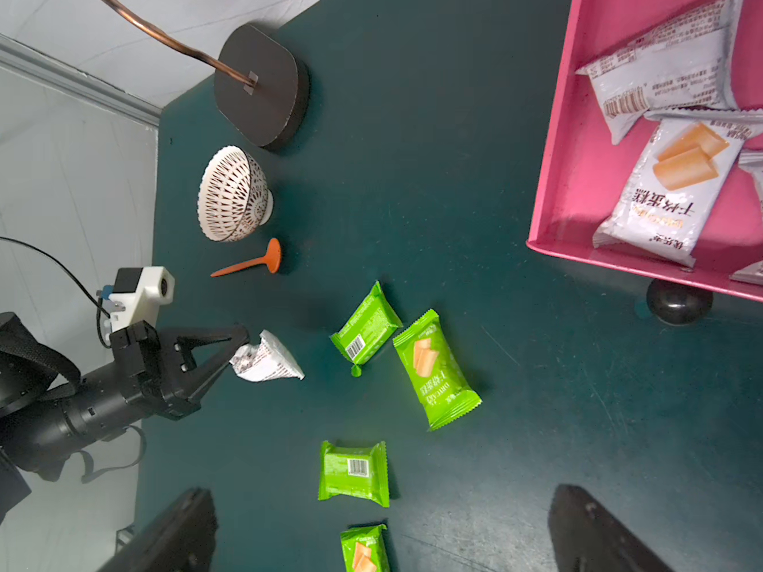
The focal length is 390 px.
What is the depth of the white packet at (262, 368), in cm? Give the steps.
Real size ~ 4.8 cm
Edges: (247, 380), (288, 350)
Size in the image = sqrt((288 - 247)**2 + (380 - 350)**2) = 51 px
Distance = focal length * real size / size in the image = 390 * 4.8 / 51 = 36.7 cm
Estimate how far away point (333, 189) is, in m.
0.456
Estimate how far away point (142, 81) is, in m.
0.669
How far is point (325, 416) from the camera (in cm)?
42.3
